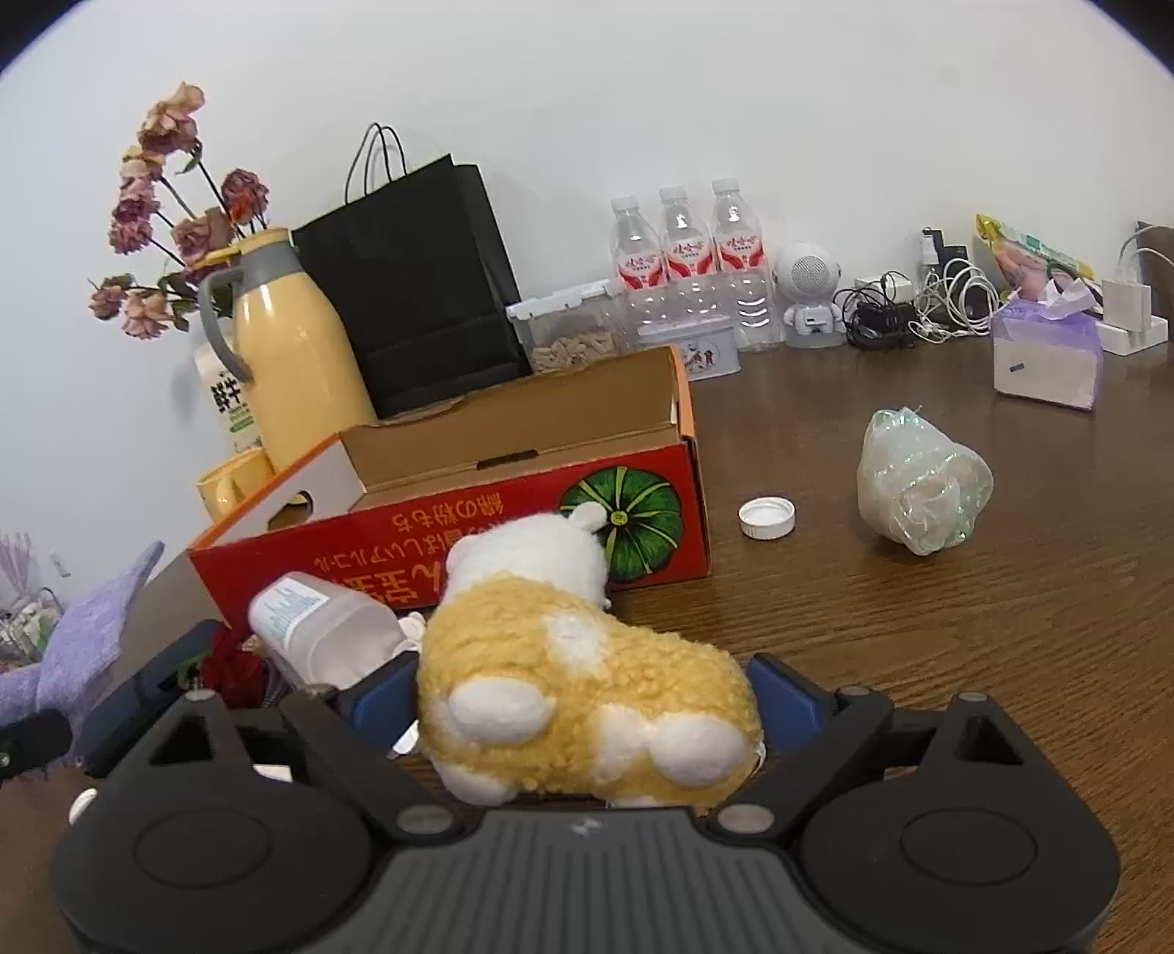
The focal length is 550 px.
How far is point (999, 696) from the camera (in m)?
0.144
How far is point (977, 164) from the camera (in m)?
0.482
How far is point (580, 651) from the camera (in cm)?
12.1
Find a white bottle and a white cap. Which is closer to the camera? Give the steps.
White bottle: pixel (323, 624), depth: about 18.2 cm
White cap: pixel (767, 518), depth: about 27.4 cm
Comparison: 18.2 < 27.4
Closer: white bottle
